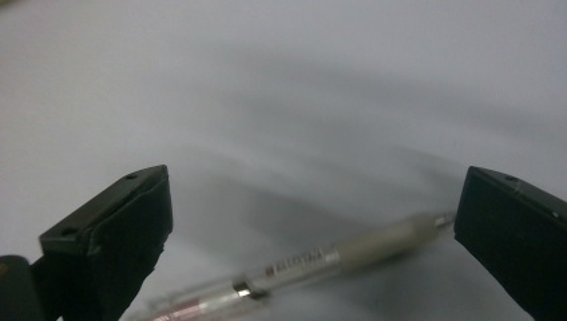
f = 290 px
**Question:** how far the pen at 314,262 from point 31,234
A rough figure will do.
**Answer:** approximately 0.14 m

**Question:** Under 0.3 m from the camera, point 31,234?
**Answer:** yes

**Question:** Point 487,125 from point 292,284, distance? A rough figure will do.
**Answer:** approximately 0.11 m

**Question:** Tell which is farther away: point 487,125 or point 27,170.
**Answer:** point 27,170

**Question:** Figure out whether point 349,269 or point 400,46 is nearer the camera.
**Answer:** point 349,269

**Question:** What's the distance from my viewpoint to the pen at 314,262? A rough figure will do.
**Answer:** approximately 0.12 m

